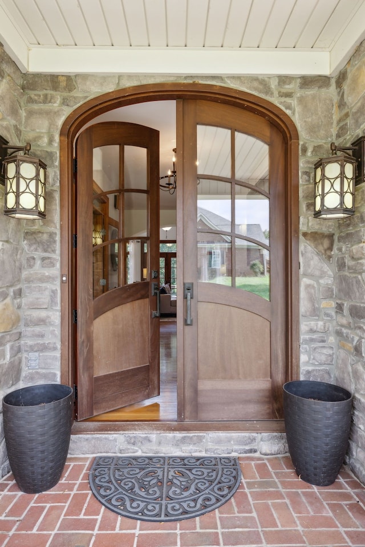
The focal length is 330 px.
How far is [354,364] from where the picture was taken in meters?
2.14

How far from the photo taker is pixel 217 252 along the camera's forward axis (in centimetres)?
249

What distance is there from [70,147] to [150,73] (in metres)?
0.79

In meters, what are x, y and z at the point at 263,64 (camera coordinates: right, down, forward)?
(0.58, -1.51, 2.36)

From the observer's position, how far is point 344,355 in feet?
7.41

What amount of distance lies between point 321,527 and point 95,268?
215 centimetres

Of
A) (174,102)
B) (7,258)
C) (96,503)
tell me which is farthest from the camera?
(174,102)

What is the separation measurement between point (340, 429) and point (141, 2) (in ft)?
9.14

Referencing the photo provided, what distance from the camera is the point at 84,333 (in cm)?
251

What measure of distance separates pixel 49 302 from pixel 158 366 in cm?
120

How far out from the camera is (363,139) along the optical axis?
203 centimetres

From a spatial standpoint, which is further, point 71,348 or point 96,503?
point 71,348

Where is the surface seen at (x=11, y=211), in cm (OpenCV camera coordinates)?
(-107, -39, 203)

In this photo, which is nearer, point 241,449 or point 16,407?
point 16,407

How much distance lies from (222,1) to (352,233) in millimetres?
1632

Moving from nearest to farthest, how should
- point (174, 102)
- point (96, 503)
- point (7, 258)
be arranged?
1. point (96, 503)
2. point (7, 258)
3. point (174, 102)

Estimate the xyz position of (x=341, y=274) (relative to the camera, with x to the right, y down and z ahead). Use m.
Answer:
(1.12, 0.01, 2.29)

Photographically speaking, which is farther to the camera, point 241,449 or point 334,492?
point 241,449

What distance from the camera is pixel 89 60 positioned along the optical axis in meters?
2.35

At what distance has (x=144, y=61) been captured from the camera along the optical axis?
7.69ft

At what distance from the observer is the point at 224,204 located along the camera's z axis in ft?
8.20

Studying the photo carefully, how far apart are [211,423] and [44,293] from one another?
1535 millimetres

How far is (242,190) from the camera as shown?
98.3 inches
